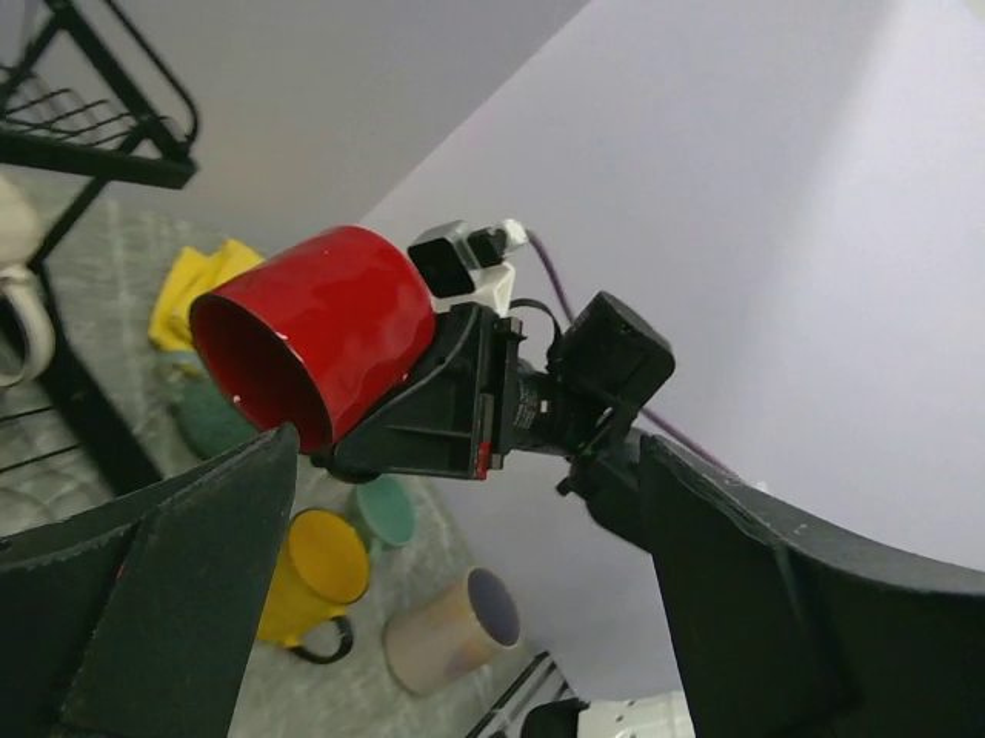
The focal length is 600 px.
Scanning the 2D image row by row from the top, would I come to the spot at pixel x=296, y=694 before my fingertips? No.
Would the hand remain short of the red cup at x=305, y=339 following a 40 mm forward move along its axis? yes
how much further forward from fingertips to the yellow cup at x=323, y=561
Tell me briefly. That'd be 112 mm.
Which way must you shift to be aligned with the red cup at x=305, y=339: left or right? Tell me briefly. Hmm, left.
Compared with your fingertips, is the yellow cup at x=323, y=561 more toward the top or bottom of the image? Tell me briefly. The yellow cup at x=323, y=561 is closer to the bottom edge than the fingertips.
